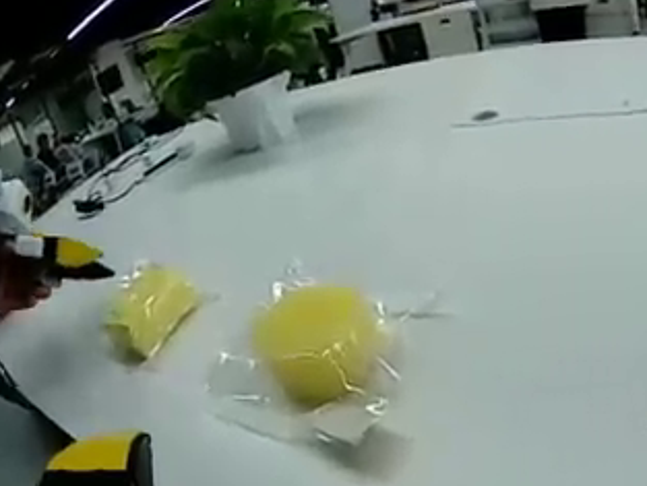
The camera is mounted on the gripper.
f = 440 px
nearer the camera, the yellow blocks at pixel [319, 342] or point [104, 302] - the yellow blocks at pixel [319, 342]
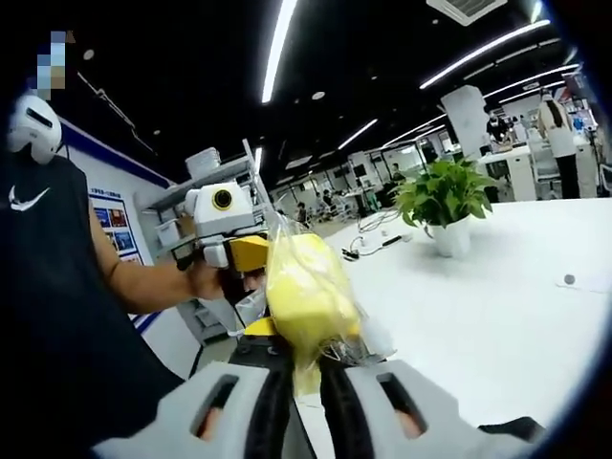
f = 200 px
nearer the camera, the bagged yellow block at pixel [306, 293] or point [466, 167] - the bagged yellow block at pixel [306, 293]
